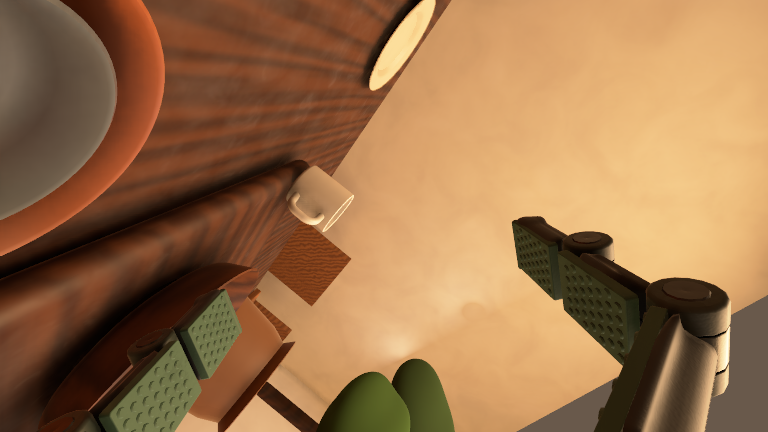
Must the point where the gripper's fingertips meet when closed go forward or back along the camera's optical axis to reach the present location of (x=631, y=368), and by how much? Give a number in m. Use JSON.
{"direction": "back", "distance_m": 0.098}

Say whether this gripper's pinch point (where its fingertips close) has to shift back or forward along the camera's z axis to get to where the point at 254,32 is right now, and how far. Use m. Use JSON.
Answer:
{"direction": "forward", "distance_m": 0.121}

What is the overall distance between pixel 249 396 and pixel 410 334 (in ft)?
7.24

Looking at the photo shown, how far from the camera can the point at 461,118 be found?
6.818 feet

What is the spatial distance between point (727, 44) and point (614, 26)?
0.49m

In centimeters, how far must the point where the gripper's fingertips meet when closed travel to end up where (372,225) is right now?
234.5

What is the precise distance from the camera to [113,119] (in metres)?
0.18

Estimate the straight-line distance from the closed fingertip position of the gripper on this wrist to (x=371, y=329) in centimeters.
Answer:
283.9

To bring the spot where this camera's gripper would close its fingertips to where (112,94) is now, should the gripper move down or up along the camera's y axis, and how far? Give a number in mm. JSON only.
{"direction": "up", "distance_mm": 83}

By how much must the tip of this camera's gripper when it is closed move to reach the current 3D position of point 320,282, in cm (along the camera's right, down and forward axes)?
(-40.1, 39.6, 206.1)

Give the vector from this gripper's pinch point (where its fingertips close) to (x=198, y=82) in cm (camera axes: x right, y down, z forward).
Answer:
(-14.1, -13.5, 10.7)

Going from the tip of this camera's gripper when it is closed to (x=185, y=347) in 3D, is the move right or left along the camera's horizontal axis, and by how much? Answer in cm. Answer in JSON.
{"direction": "left", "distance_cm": 7.3}

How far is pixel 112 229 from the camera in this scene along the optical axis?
1.027 feet

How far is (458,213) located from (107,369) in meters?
2.14

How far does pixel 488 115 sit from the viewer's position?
202.9 cm

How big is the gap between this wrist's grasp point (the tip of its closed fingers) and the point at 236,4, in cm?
22.5

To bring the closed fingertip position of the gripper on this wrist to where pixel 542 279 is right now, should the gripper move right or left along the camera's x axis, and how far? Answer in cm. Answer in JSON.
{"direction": "right", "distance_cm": 7.0}

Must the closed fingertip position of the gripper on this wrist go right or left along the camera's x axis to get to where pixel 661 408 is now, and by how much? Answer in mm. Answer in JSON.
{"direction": "right", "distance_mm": 57}

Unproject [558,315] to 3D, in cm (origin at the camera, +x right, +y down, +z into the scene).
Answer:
(117.3, 66.9, 234.1)

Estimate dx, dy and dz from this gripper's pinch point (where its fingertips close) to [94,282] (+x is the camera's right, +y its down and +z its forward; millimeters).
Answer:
(-213, 21, 96)
